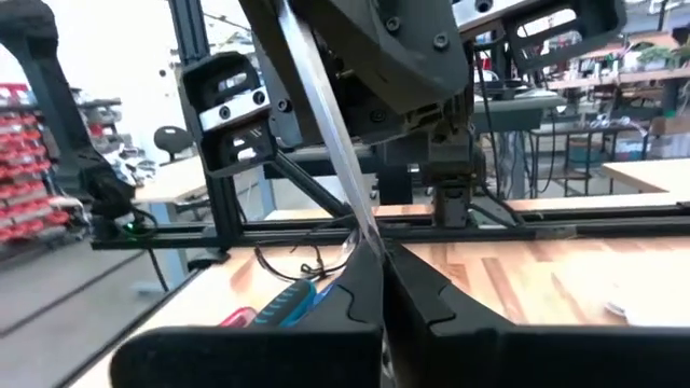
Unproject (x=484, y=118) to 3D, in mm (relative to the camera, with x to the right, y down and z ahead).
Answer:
(295, -168, 757)

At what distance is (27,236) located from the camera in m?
2.977

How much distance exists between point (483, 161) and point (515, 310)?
0.693 ft

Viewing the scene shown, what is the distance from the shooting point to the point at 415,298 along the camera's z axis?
0.069m

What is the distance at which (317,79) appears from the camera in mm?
90

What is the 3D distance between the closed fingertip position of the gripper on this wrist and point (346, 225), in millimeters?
433

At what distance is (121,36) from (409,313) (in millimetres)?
4521

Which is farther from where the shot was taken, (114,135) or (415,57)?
(114,135)

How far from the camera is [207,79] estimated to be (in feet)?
0.587

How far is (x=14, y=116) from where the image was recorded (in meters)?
2.953

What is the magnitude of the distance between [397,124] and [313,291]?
25.9 cm

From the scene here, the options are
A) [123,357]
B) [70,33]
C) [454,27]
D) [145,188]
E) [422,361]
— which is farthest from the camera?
[70,33]

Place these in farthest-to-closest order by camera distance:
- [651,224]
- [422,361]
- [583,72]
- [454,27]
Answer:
1. [583,72]
2. [651,224]
3. [454,27]
4. [422,361]

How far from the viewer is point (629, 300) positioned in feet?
1.053

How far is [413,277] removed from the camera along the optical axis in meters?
0.077

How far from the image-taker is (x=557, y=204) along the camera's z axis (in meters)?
0.595

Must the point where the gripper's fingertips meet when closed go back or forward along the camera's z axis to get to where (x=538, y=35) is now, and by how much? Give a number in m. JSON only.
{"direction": "forward", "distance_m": 0.027}

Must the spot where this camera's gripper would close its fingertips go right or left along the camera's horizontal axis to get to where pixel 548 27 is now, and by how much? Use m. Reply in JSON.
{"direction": "right", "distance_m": 0.068}

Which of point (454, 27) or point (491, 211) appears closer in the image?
point (454, 27)

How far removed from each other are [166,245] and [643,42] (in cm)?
279.8

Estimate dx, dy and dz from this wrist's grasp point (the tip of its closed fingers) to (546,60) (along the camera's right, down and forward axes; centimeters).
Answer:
(6.6, -7.1, 2.6)

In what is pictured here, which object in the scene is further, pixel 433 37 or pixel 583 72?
pixel 583 72

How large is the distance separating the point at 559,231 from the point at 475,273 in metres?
0.156

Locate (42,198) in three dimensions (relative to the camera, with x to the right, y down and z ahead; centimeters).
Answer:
(-277.3, 3.4, 311.8)

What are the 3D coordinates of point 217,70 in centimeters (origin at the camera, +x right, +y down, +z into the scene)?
(-6.7, -6.3, 17.6)

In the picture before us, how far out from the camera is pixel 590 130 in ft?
7.127

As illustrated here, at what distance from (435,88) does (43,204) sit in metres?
4.090
